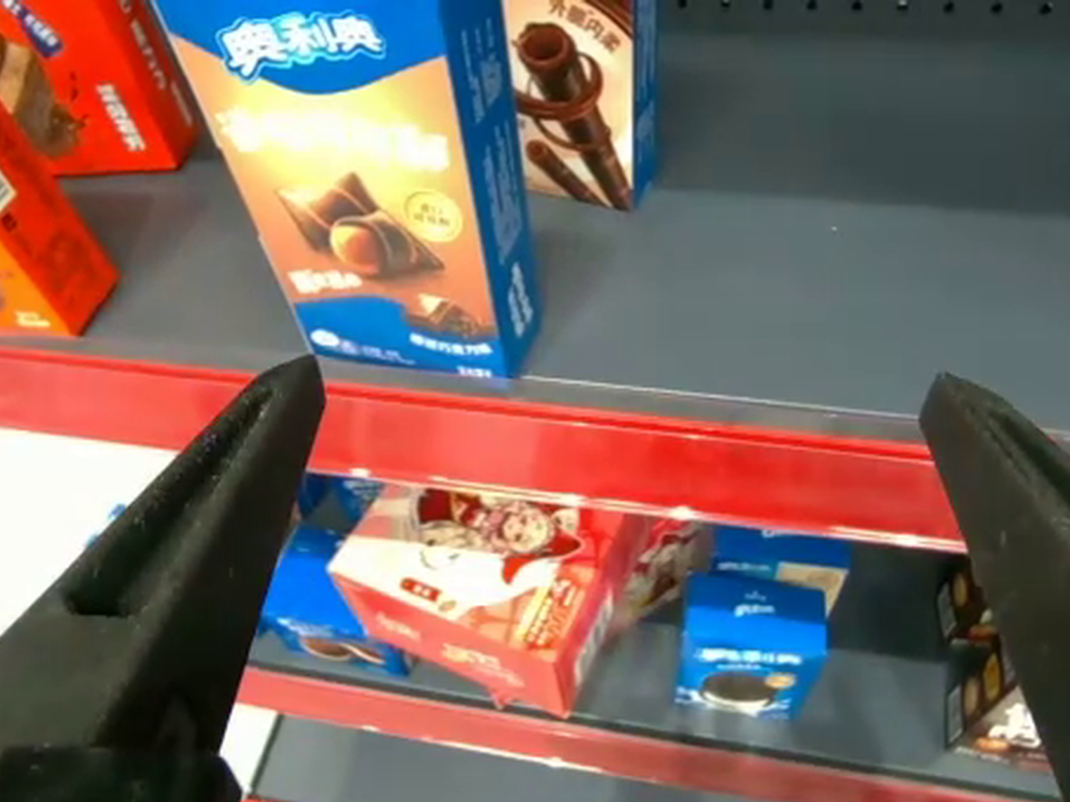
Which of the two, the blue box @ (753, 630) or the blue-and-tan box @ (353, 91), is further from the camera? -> the blue box
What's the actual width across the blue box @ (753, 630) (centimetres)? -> 9.3 centimetres
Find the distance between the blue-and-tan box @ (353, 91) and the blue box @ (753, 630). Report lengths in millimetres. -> 428 millimetres
